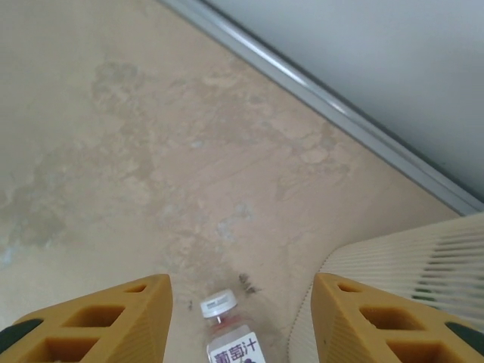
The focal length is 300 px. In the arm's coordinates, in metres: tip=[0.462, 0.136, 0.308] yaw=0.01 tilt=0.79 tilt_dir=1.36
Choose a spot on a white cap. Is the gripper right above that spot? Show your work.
White cap: at (221, 302)
Going straight down, the gripper lands at: (192, 274)
Gap right in the image ≈ 0.030 m
Gap up in the image ≈ -0.028 m
Image right, in the arm's axes = (cos(yaw), sin(yaw)) = (cos(0.01), sin(0.01)) = (1.000, 0.010)
Image up, in the arm's axes = (-sin(yaw), cos(yaw)) = (-0.010, 1.000)
Move = gap right · image right + gap up · image up = 0.030 · (1.000, 0.010) + (-0.028) · (-0.010, 1.000) = (0.030, -0.028) m
Target = tip + move = (0.462, 0.136) + (0.030, -0.028) = (0.492, 0.108) m
Distance to move = √(0.030² + (-0.028)²) = 0.041 m
Lined up (within 0.02 m)? 0.041 ≥ 0.02, so no
